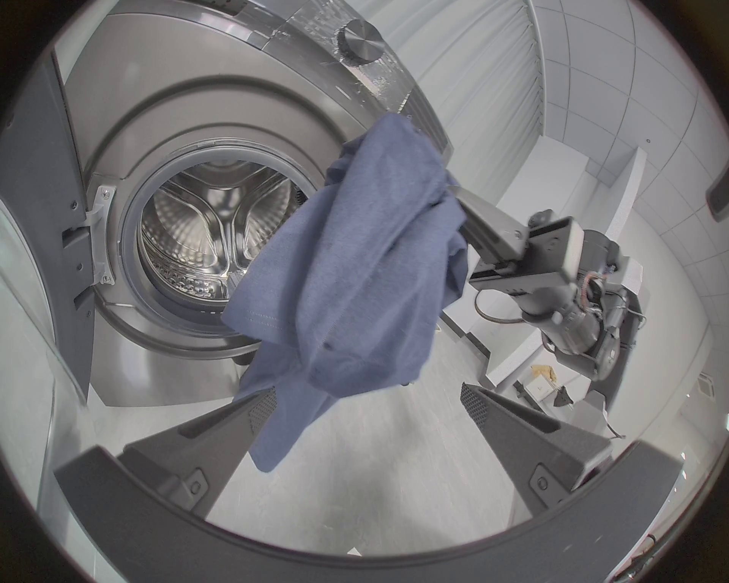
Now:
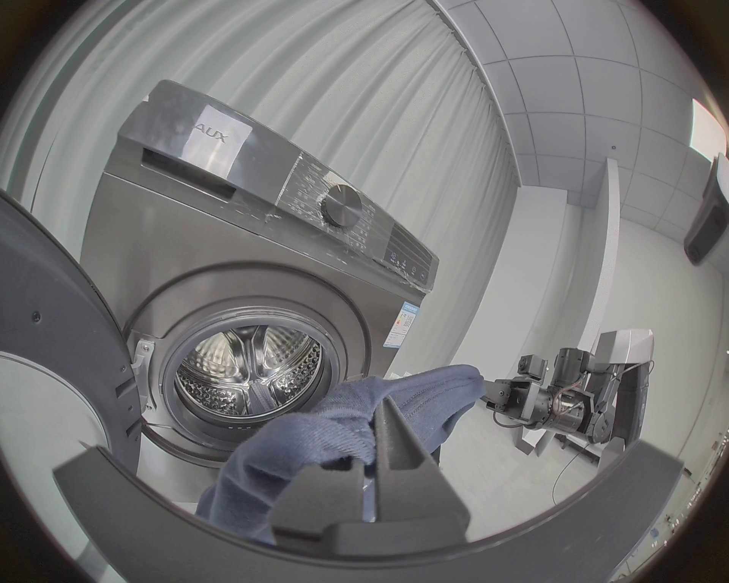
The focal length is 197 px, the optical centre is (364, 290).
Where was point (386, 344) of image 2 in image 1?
hidden
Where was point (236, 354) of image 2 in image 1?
[215, 240]
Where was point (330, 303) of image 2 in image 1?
[329, 153]
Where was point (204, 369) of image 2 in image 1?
[180, 259]
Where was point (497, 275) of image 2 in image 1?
hidden
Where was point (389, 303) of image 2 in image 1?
hidden
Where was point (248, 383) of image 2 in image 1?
[227, 273]
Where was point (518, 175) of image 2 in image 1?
[543, 123]
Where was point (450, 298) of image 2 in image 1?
hidden
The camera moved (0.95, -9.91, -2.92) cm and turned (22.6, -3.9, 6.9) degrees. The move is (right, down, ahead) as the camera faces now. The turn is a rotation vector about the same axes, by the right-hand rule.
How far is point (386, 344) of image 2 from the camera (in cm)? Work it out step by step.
Same point in image 1: hidden, so can't triangulate
Estimated depth ≈ 42.8 cm
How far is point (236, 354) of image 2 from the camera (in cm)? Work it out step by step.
Same point in image 1: (215, 240)
Lens distortion: too large to triangulate
Estimated depth ≈ 51.7 cm
